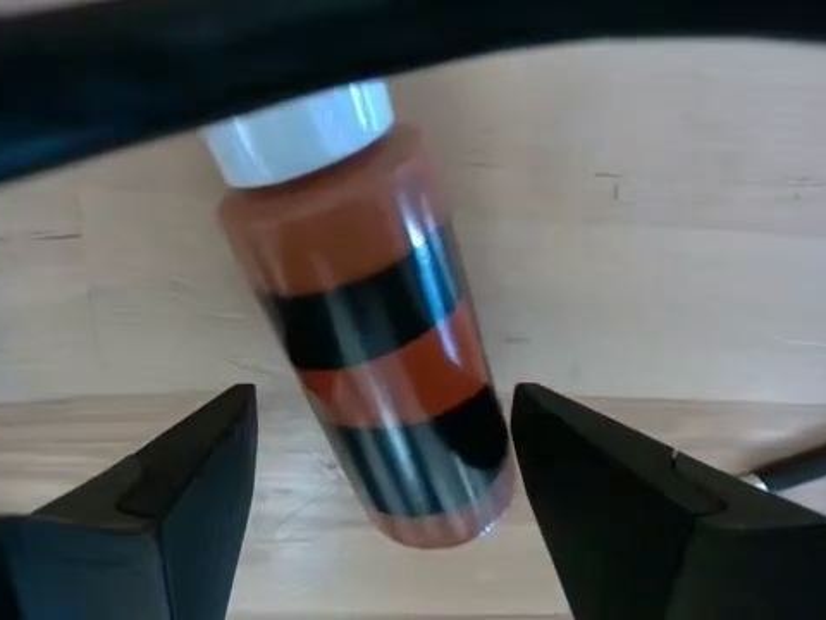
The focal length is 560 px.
Which way should someone move the white cap near (277, 143) so it appears centred left-to-right in the photo, with the camera unchanged? Format: JSON
Answer:
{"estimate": "right"}
what move in the camera's directions, left/right, up/down and forward/back, gets the white cap near (277, 143) to where the orange-brown bottle near (336, 209) is? Measure in mm. Count right and down and forward as positive. Format: JSON
Answer:
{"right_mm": 8, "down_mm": 10, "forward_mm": -1}
